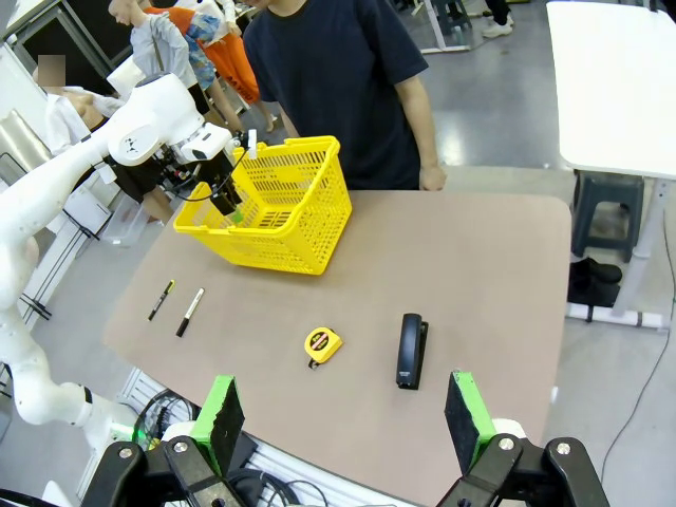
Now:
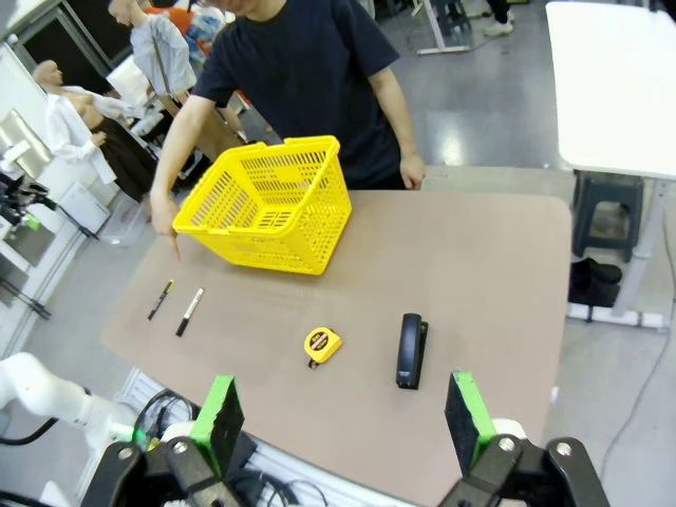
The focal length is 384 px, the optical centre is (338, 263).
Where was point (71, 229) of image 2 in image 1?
[72, 230]
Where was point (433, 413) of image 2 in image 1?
[433, 413]
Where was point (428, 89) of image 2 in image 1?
[428, 89]
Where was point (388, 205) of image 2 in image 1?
[388, 205]
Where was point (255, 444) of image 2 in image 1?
[255, 444]
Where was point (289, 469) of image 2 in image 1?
[290, 469]
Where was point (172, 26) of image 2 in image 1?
[172, 26]
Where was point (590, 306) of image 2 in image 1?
[590, 306]
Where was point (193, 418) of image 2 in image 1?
[194, 418]
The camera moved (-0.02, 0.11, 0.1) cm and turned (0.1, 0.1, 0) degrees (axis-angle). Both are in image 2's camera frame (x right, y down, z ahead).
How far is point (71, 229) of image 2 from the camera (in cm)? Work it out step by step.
In image 1: (72, 230)
Lens distortion: too large to triangulate
Depth by eye ≈ 342.5 cm
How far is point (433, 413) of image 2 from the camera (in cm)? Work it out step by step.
In image 1: (433, 413)
Lens distortion: too large to triangulate
Depth by eye ≈ 54.5 cm
